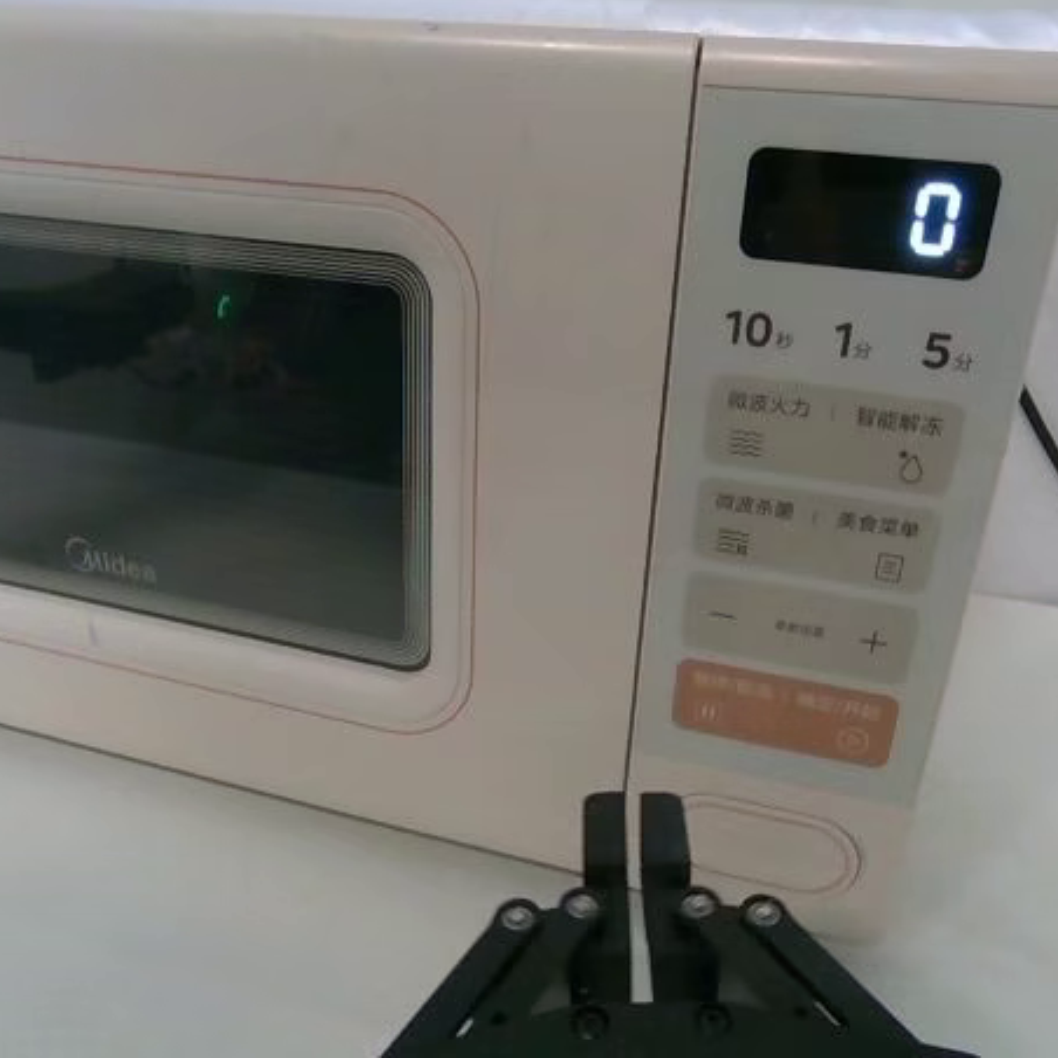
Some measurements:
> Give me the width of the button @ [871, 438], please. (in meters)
About 0.021 meters
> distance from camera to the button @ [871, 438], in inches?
About 8.5 inches
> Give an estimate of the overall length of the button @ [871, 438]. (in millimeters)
About 58 millimeters
